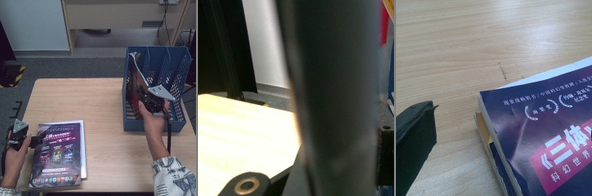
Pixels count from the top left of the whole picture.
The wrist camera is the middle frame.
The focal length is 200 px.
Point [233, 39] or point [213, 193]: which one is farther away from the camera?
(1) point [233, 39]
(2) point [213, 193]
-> 1
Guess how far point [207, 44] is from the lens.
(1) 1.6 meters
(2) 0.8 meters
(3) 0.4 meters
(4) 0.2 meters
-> 1
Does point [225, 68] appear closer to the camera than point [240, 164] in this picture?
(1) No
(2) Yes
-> 1
